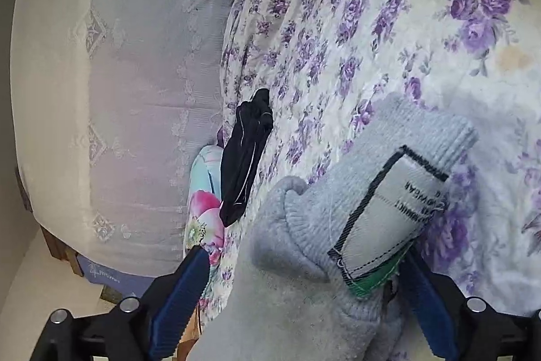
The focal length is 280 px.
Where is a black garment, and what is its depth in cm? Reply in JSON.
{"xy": [255, 123], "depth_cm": 54.0}
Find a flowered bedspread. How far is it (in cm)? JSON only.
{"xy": [337, 21], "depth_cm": 30.6}
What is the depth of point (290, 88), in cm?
45.2
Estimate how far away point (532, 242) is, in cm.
6.3
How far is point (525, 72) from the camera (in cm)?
7.3
